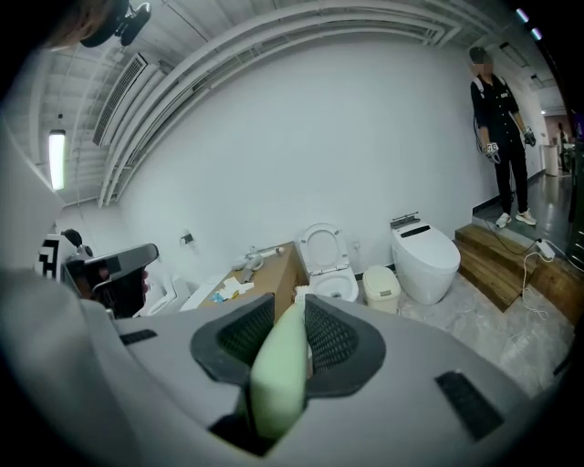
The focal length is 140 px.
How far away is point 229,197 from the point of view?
4.426ft

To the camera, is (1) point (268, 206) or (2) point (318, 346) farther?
(1) point (268, 206)

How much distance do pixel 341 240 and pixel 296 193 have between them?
57.4 cm

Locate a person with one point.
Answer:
(497, 156)

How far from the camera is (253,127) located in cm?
112.2

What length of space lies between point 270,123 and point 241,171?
532mm

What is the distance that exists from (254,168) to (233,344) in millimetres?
1375

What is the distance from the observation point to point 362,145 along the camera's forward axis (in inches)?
40.25

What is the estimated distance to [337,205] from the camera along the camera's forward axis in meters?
1.203

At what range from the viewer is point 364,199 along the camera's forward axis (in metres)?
1.146

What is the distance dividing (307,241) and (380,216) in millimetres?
732

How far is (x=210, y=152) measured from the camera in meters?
1.250

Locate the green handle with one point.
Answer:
[281, 375]

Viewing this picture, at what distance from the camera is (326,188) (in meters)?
1.179

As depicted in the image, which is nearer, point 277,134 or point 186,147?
point 277,134

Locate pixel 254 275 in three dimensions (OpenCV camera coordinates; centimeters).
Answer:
(-28.8, 35.3, 100.6)

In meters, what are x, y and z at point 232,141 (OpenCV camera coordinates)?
(-0.597, -0.875, 1.189)

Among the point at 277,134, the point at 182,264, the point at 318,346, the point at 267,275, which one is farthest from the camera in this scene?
the point at 182,264

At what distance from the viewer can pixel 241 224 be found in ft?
4.604
